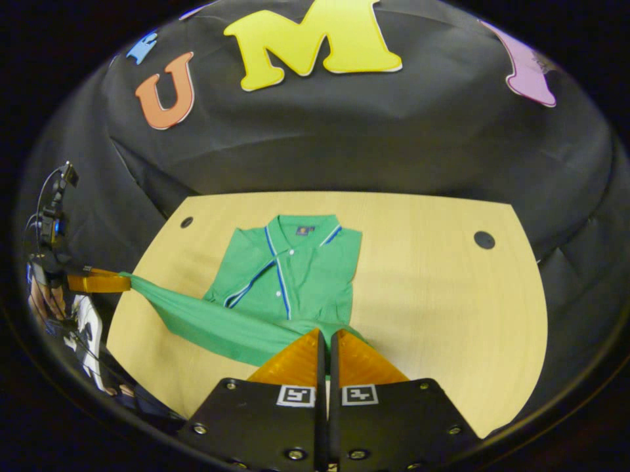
Question: Say which is nearer to the lens: the point at (224, 96) or the point at (180, 224).
Answer: point at (224, 96)

Question: Say which is nearer to the lens: the point at (477, 331) or the point at (252, 118).
Answer: point at (477, 331)

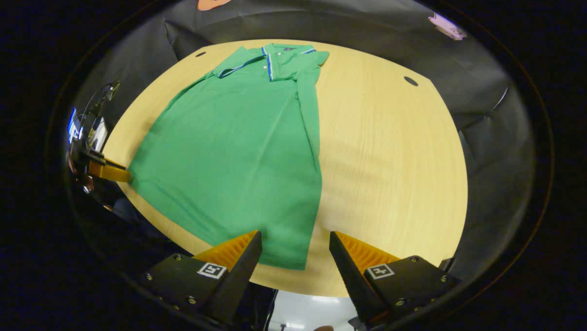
Question: Say which is nearer to the lens: the point at (284, 86) or the point at (404, 161).
Answer: point at (404, 161)

Question: Say which is nearer to the lens: the point at (364, 161) or the point at (255, 113).
Answer: point at (364, 161)

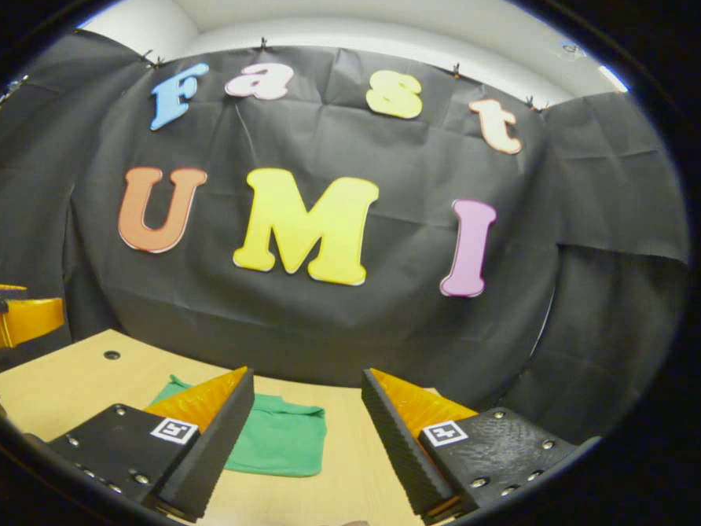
Question: Say which is nearer to the lens: the point at (497, 373) or the point at (169, 283).
Answer: point at (169, 283)

Question: Say which is nearer to the lens: the point at (475, 170) or the point at (157, 245).
Answer: point at (157, 245)

